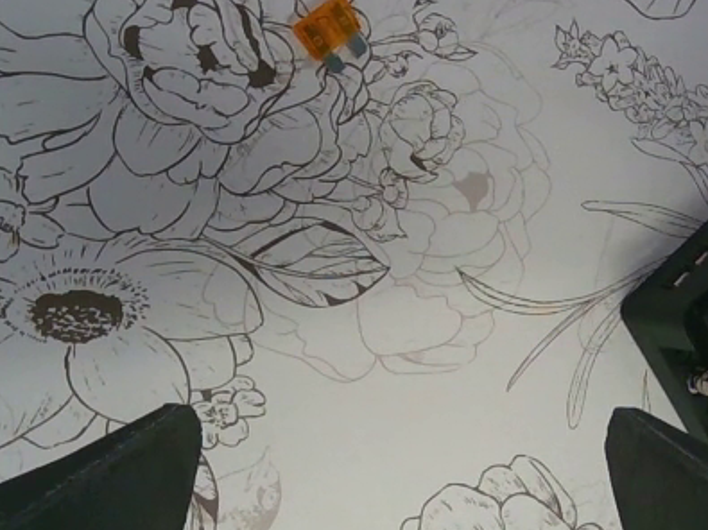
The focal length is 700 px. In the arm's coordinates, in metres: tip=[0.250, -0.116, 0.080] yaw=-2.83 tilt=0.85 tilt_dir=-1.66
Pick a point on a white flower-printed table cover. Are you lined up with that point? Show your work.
White flower-printed table cover: at (115, 206)
Spot straight below the gripper: (290, 366)
Offset right in the picture ≈ -0.048 m
Offset up in the picture ≈ 0.049 m
Picture right, in the arm's axes = (cos(yaw), sin(yaw)) = (cos(-2.83), sin(-2.83)) = (-0.952, -0.307)
Picture up, in the arm's axes = (-sin(yaw), cos(yaw)) = (0.307, -0.952)
Move = offset right · picture right + offset up · picture up = -0.048 · (-0.952, -0.307) + 0.049 · (0.307, -0.952) = (0.061, -0.032) m
Target = tip + move = (0.250, -0.116) + (0.061, -0.032) = (0.311, -0.148) m
Length of the move = √(0.061² + (-0.032)²) = 0.069 m
Lined up (within 0.02 m)? 0.069 ≥ 0.02, so no
